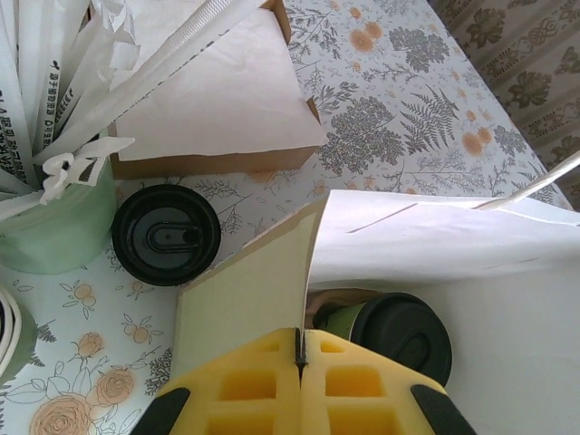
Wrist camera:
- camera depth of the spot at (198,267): 319 millimetres
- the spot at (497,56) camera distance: 658 millimetres
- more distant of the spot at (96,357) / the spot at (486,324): The spot at (96,357)
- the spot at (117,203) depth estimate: 317 millimetres
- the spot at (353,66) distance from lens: 511 millimetres
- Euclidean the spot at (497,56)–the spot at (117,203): 704 millimetres
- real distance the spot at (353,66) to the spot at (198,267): 371 millimetres
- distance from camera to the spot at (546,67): 609 millimetres
